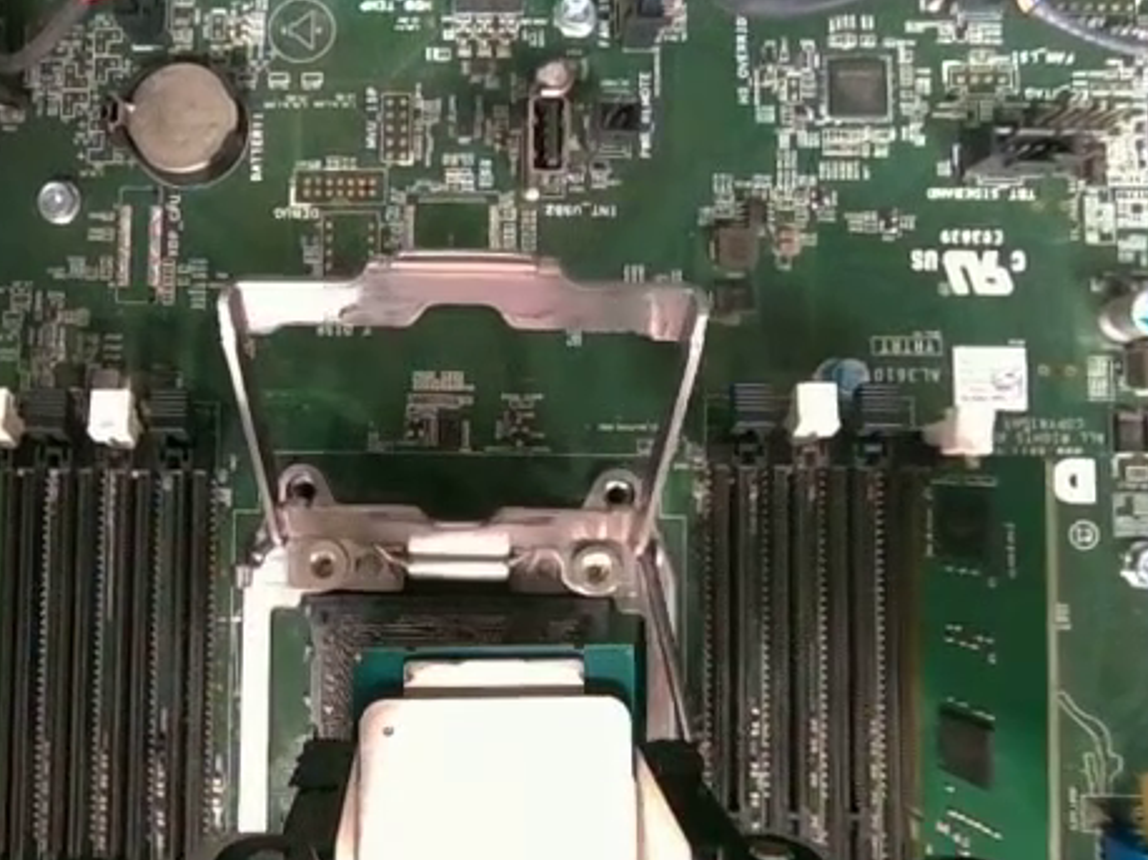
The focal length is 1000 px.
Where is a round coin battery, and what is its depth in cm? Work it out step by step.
Pixel: (186, 119)
Opposite edges: (138, 75), (232, 169)
Size in the image = sqrt((232 - 138)^2 + (169 - 75)^2) = 133 px
Physical size: about 2.4 cm
Distance = focal length * physical size / size in the image = 1000 * 2.4 / 133 = 18.0 cm
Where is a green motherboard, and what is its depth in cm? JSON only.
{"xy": [845, 282], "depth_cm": 17.8}
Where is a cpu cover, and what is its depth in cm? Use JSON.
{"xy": [454, 297], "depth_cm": 17.9}
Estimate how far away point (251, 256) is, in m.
0.181
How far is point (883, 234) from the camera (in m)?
0.179
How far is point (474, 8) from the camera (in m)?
0.183
